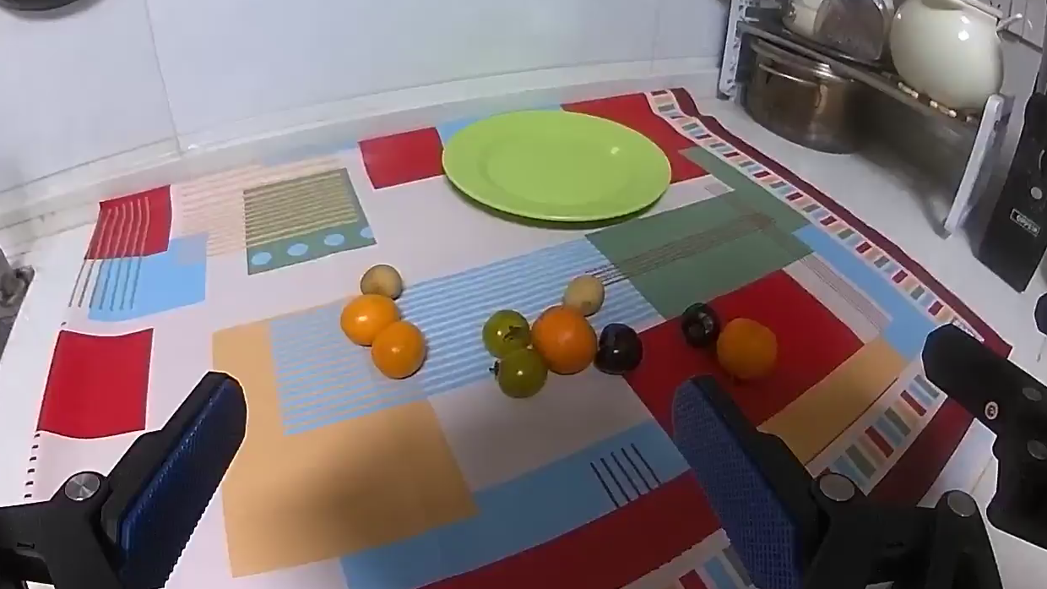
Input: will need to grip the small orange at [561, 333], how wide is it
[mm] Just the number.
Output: 32
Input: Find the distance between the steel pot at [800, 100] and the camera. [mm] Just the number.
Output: 521
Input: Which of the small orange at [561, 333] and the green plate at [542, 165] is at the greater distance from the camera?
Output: green plate
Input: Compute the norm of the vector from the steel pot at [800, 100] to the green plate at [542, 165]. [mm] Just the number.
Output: 351
